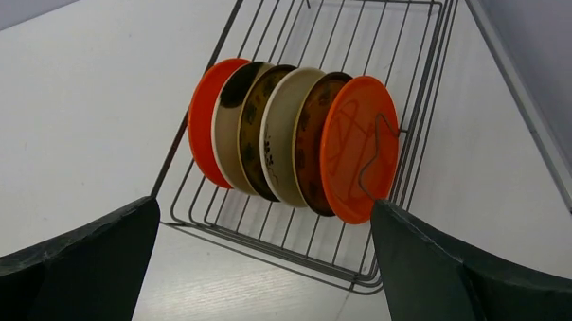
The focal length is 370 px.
[request] Identify whether the orange plate at pixel (x=348, y=148) is left or right of the gripper in the image.
[reply] right
[request] Which way is the yellow-brown patterned plate at pixel (x=255, y=102) from the fingertips, left or right, and how far in centimetres?
[reply] left by 1.7
[request] What's the camera depth reading for the yellow-brown patterned plate at pixel (x=255, y=102) in centimetres? Leave out the unit.
[reply] 36.0
[request] Quick check: fingertips to the orange plate at pixel (x=348, y=148), along the approach axis, how far in centimetres? Leave out the unit.
[reply] 15.8
